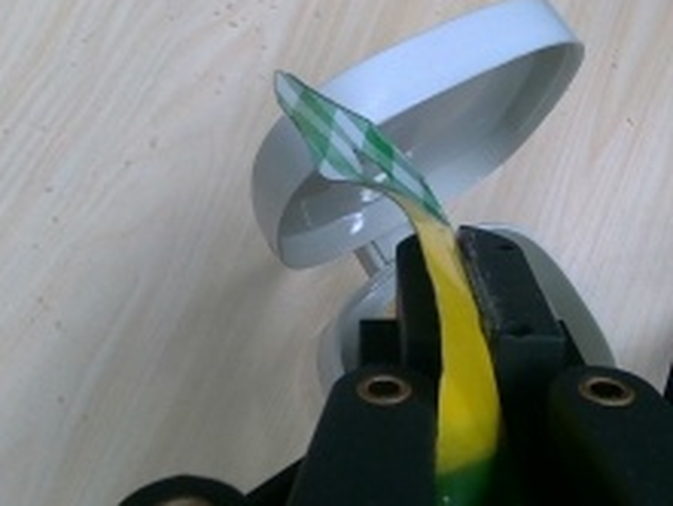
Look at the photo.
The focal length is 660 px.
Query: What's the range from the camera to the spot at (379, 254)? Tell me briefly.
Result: Around 7.3 in.
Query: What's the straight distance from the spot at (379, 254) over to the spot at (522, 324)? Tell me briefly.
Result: I'd say 4.1 in.
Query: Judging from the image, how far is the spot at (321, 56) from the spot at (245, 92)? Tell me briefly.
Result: They're about 1.6 in apart.
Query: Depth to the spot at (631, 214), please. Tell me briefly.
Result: It's about 12.2 in away.
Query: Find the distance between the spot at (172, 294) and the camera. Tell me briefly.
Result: Its depth is about 11.0 in.
